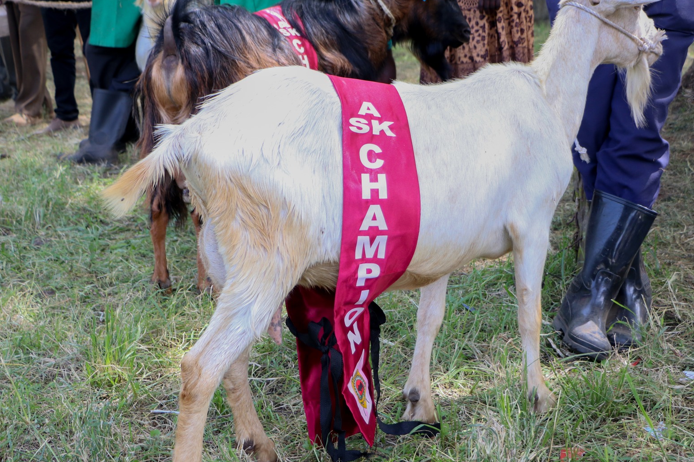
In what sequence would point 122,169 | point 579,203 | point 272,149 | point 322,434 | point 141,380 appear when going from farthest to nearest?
point 122,169
point 579,203
point 141,380
point 322,434
point 272,149

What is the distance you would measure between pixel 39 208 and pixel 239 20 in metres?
2.07

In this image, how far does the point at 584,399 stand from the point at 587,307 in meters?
0.58

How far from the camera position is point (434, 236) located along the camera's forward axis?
1936mm

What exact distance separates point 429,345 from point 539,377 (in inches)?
15.3

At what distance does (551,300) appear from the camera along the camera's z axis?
320 cm

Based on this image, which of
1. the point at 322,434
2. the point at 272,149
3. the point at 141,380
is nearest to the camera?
the point at 272,149

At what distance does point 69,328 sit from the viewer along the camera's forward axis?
2.99 m

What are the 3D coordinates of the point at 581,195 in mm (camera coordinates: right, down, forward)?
(1185, -178, 3387)

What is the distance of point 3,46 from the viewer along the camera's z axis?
24.9ft

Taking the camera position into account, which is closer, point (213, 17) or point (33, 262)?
point (213, 17)

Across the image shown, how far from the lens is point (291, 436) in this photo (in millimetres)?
2322

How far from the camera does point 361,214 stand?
71.1 inches

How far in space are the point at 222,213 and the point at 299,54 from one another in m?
1.62

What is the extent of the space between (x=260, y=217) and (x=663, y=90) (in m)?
1.94

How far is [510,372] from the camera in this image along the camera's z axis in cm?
246

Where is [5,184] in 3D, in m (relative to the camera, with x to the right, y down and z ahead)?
(-2.39, -0.33, 4.81)

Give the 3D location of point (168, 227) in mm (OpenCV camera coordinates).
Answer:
(-1133, -26, 4347)

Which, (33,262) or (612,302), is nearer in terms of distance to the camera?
(612,302)

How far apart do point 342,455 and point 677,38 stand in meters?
2.14

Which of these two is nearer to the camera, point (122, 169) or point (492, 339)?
point (492, 339)

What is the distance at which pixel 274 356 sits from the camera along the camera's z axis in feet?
9.18

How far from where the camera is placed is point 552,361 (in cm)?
273
